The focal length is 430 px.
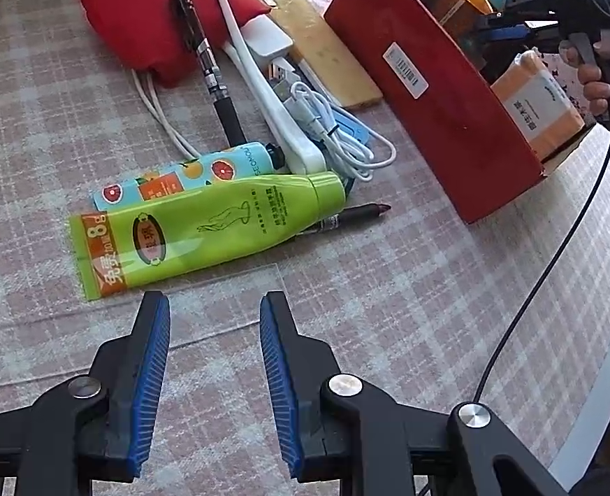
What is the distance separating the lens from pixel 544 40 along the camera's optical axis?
0.399 meters

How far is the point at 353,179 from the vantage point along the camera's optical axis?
0.297 metres

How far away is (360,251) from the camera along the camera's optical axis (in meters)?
0.289

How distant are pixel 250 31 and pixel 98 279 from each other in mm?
215

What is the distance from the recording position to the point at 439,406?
27.4 cm

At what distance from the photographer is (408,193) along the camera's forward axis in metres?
0.336

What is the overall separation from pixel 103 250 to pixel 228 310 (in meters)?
0.074

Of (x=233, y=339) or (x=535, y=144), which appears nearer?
(x=233, y=339)

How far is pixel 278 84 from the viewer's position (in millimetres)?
274

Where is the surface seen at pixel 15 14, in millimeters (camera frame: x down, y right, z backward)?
(-169, -207, -226)

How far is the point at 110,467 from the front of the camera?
64 millimetres

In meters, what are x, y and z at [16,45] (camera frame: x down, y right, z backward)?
(-0.136, -0.193, -0.219)

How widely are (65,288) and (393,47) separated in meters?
0.315

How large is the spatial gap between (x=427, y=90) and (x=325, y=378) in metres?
0.306

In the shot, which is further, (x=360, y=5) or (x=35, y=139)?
(x=360, y=5)

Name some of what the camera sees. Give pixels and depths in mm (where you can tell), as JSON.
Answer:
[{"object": "black pen", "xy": [202, 46], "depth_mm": 244}, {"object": "fruit-print tube", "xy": [181, 179], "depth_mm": 227}, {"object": "red pouch", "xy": [153, 11], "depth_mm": 236}, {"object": "red box", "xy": [439, 88], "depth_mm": 324}, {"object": "dark red pencil", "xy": [352, 215]}, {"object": "clear plastic sheet", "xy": [83, 333]}]

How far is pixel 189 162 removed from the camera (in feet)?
0.760

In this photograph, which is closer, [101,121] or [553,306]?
[101,121]
